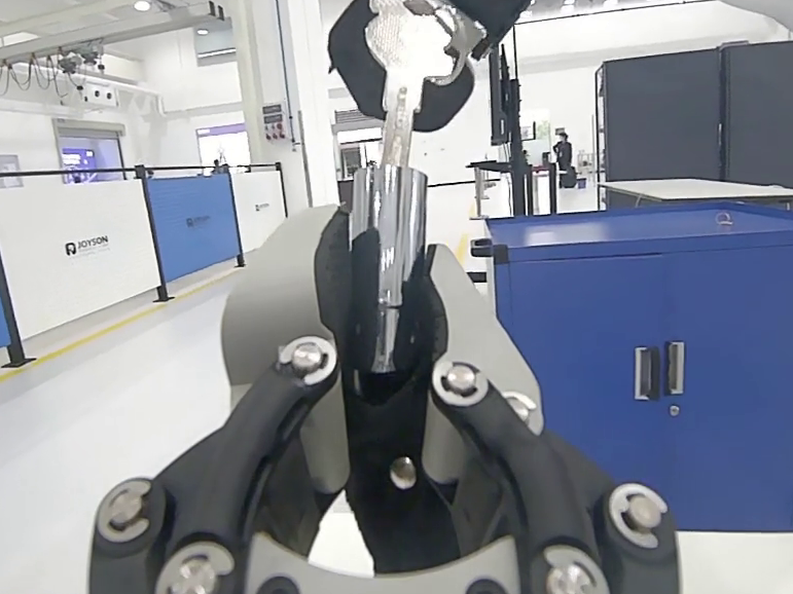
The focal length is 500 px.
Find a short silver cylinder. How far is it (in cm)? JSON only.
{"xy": [386, 196], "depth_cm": 11.9}
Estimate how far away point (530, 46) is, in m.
6.599
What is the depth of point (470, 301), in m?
0.108
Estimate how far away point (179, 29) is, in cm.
588.1
